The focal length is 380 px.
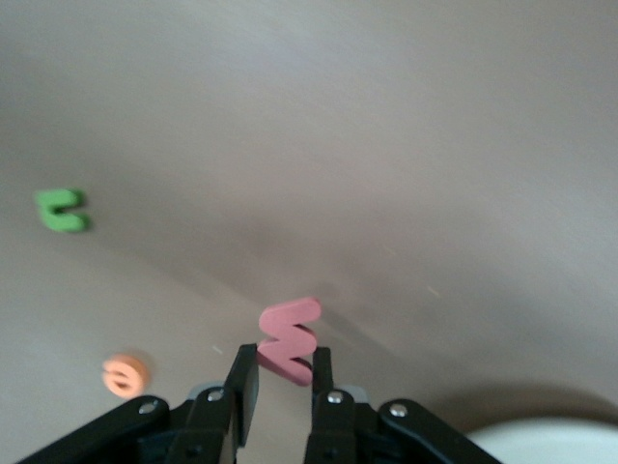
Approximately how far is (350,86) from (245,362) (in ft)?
0.446

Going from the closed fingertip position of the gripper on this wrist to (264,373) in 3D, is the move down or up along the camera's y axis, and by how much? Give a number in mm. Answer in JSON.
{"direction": "down", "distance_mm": 26}

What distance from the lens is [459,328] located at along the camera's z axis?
0.205 m

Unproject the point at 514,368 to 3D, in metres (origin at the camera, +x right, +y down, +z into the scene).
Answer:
(0.113, 0.075, 0.206)

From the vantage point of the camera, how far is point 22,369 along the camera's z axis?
25.2 centimetres

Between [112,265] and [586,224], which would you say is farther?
[112,265]

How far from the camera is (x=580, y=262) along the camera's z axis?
0.619 feet

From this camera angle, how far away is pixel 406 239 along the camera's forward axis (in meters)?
0.198

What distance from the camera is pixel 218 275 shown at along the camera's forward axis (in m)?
0.216

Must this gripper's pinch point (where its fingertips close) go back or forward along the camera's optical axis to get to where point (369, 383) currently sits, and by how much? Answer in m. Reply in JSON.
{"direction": "forward", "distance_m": 0.056}

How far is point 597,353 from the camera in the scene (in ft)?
0.648

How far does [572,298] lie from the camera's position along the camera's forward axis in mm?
193

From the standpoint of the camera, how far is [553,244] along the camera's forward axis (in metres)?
0.188

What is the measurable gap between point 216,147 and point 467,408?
205 millimetres

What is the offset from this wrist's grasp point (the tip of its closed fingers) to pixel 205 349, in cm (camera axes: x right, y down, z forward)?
(-5.5, 1.2, 6.6)

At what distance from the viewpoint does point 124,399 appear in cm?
24.7

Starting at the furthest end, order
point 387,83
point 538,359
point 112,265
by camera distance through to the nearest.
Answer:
point 112,265 > point 538,359 > point 387,83

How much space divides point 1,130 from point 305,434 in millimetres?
256

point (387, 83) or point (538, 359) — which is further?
point (538, 359)

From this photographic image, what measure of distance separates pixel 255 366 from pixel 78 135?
0.164 metres

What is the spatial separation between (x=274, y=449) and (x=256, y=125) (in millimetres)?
202

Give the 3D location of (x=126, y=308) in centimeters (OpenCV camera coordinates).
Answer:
(-11.4, 4.7, 23.0)

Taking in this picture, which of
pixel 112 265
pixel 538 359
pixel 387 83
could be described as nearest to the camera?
pixel 387 83

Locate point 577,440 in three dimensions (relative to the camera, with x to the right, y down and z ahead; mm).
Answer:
(143, 111, 199)

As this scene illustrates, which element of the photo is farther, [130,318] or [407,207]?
[130,318]

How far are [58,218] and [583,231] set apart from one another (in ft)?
0.926

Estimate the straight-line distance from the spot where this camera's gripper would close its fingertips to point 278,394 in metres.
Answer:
0.078
